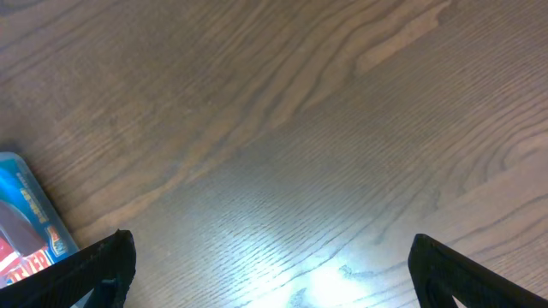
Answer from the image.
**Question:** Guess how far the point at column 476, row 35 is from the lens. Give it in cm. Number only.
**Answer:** 29.0

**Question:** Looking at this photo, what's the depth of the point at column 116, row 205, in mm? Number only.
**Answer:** 315

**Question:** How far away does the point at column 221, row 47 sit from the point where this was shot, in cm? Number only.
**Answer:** 29.1

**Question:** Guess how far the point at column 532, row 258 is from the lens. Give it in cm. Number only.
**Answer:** 32.6

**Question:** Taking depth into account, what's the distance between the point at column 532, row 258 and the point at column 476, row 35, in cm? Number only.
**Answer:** 26.8

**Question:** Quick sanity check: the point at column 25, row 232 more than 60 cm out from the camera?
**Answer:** no

